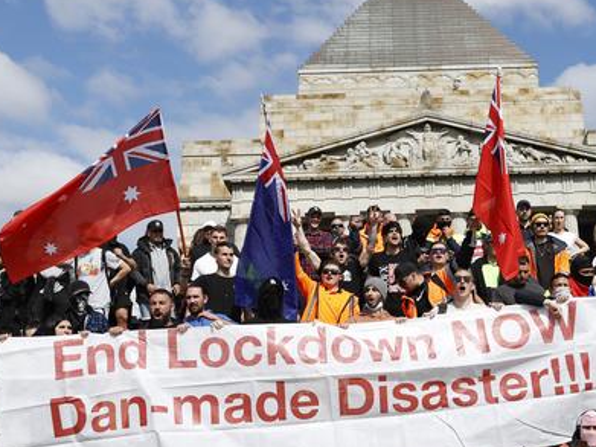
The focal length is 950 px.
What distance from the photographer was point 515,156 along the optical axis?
34147mm

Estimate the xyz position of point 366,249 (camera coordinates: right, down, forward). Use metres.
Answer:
(0.82, 0.31, 11.34)

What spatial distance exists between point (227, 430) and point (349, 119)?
31142 millimetres

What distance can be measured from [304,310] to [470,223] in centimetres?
353

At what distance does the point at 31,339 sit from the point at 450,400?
142 inches

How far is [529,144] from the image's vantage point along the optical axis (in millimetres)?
34111

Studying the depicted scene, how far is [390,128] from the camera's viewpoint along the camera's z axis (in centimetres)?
3481

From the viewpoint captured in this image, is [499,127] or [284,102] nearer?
[499,127]

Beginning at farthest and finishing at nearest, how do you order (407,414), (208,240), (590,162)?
(590,162) > (208,240) > (407,414)

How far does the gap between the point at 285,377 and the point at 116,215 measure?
2.53 metres

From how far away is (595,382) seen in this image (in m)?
8.01

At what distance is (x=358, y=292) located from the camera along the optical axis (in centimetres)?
1074

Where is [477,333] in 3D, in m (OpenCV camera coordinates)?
(1.56, 0.95, 8.14)

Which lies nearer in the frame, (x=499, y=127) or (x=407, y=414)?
(x=407, y=414)

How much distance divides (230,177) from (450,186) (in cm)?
791

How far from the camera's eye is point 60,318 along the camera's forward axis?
10.8m

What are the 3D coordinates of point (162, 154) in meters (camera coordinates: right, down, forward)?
(-1.35, -0.69, 9.69)

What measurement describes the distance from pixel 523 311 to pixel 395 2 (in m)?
53.4

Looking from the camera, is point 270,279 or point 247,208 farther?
point 247,208

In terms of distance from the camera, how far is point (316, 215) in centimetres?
1223

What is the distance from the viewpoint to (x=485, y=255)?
10678 mm

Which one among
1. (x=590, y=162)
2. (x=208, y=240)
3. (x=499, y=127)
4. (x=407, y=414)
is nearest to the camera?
(x=407, y=414)

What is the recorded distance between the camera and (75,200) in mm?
9263
